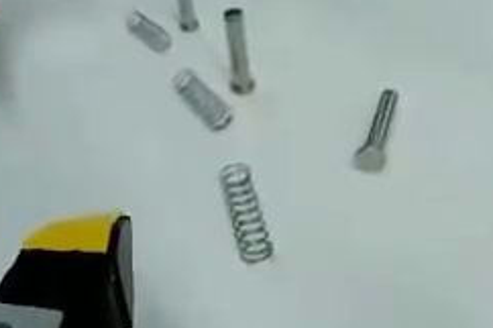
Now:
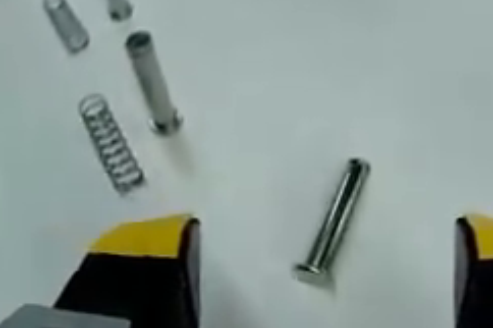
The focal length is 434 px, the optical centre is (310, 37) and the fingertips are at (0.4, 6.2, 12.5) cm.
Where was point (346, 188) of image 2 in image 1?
[383, 103]
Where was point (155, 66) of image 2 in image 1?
[242, 35]
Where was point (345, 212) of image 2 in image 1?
[385, 116]
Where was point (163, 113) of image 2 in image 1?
[243, 77]
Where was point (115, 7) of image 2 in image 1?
[186, 21]
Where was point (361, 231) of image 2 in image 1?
[398, 130]
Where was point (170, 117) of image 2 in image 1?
[246, 80]
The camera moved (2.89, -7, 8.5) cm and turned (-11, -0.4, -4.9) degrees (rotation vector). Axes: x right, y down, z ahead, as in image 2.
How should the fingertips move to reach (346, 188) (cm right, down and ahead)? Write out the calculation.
In image 1: (383, 103)
Lens distortion: small
With the camera's turn undone = (383, 103) rotated by (11, 0.4, 4.9) degrees = (383, 25)
Shift in y = 25 − 188 = -163 px
Pixels from centre = 25 − 37 = -12 px
Depth = (focal length × move down − pixels from centre × move ahead) / shift = (434 × (-7) − (-12) × 8.5) / (-163) = (-3038 − (-102)) / (-163) = -2936 / (-163) = 18.0 cm
Right of the camera ≈ 1.5 cm
Down from the camera ≈ 6.6 cm
Offset = (right, down, depth) − fingertips = (1.5, 6.6, 18.0) − (0.4, 6.2, 12.5) = (1.1, 0.4, 5.5) cm
Between the fingers? no
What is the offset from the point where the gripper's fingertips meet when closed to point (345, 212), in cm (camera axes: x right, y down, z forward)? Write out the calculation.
In image 1: (385, 116)
Lens distortion: large, but it mostly cancels out here
With the camera's turn undone = (385, 116) rotated by (11, 0.4, 4.9) degrees = (383, 38)
Shift in y = 38 − 212 = -174 px
Pixels from centre = 38 − 37 = 1 px
Depth = (focal length × move down − pixels from centre × move ahead) / shift = (434 × (-7) − 1 × 8.5) / (-174) = (-3038 − 8.5) / (-174) = -3046.5 / (-174) = 17.5 cm
Right of the camera ≈ 1.5 cm
Down from the camera ≈ 7.5 cm
Offset = (right, down, depth) − fingertips = (1.5, 7.5, 17.5) − (0.4, 6.2, 12.5) = (1.1, 1.3, 5.0) cm
Between the fingers? no
